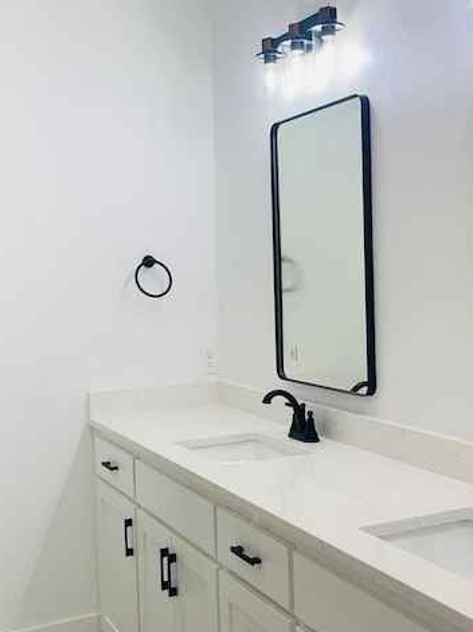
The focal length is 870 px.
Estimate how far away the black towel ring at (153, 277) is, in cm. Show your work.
Edges: (151, 254), (151, 299)
Actual span ≈ 17.2 cm
Span in pixels = 299 - 254 = 45 px
Depth = focal length * actual span / span in pixels = 870 * 17.2 / 45 = 332.5 cm
